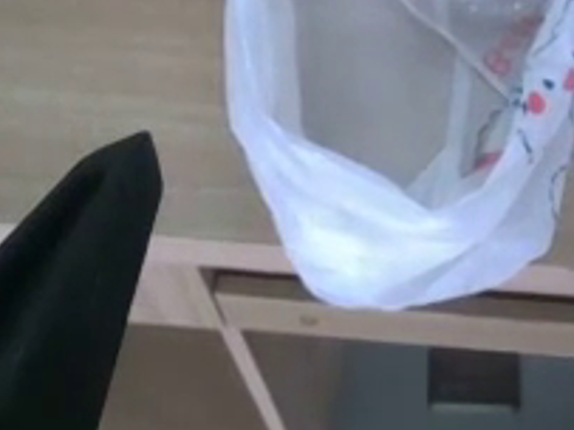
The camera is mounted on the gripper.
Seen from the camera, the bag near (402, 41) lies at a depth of 53 cm.
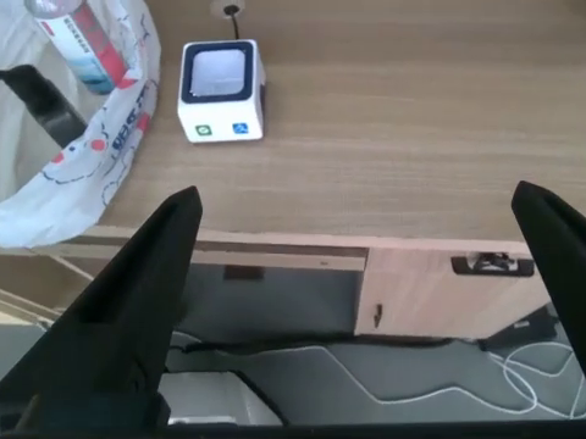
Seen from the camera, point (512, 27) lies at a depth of 57 cm.
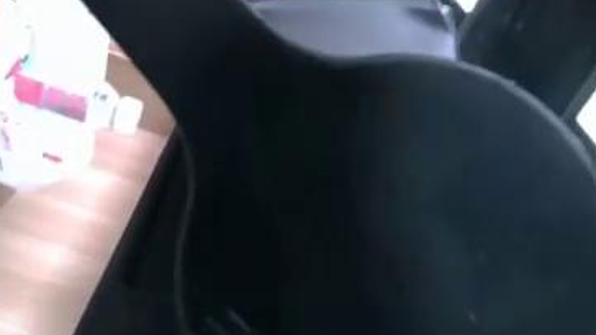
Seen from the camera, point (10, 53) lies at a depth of 48 cm.
